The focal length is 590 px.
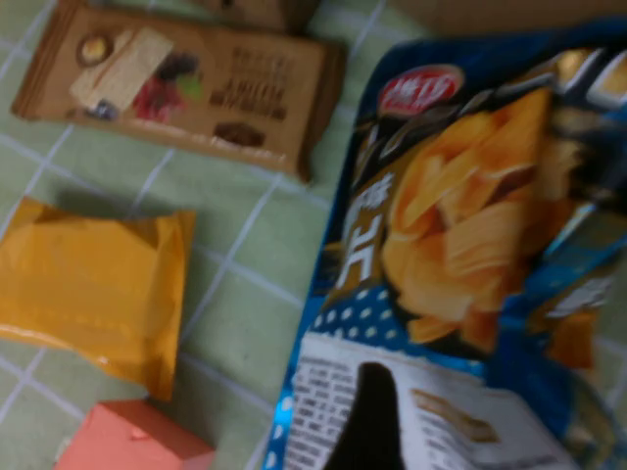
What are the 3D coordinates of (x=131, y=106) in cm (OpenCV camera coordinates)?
(-7.7, -6.1, 25.6)

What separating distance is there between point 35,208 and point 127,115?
0.177ft

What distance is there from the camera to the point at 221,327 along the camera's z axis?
245 mm

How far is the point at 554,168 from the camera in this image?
0.148 m

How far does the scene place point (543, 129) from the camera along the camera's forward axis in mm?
150

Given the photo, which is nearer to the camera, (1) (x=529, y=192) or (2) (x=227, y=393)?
(1) (x=529, y=192)

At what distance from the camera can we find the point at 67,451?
20.3 centimetres

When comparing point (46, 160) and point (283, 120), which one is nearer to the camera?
point (283, 120)

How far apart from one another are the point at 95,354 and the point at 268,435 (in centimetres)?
7.2

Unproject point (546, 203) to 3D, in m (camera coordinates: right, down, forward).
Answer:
(0.057, -0.011, 0.147)

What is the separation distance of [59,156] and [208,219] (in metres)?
0.080

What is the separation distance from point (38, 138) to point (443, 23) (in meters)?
0.189

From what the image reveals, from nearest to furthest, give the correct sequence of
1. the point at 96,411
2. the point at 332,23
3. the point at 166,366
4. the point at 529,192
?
the point at 529,192
the point at 96,411
the point at 166,366
the point at 332,23

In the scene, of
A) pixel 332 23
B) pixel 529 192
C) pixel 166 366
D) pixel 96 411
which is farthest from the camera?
pixel 332 23

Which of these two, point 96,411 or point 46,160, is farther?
point 46,160

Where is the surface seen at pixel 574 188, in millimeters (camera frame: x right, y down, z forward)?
(64, -15, 147)

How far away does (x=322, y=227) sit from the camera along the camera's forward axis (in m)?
0.249

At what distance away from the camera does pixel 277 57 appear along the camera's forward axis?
0.252m

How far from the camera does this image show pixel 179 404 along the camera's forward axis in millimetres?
239

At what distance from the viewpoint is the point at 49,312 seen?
0.225m

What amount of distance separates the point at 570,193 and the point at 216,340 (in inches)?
5.92

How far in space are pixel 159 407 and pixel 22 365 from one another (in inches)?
2.51

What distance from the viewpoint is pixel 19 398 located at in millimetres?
248
